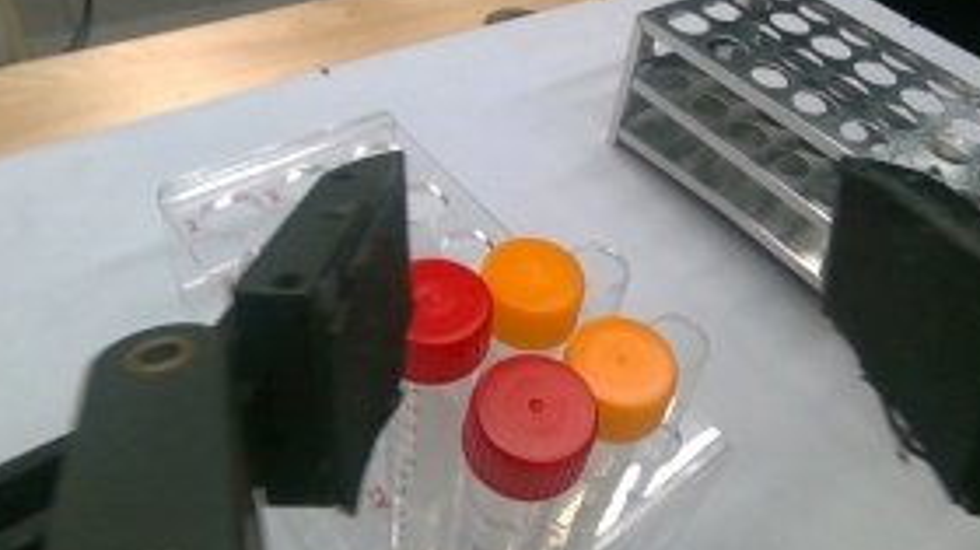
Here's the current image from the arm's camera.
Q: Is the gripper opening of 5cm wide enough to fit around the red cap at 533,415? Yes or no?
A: Yes.
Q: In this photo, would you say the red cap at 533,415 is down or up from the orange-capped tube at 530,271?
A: Down.
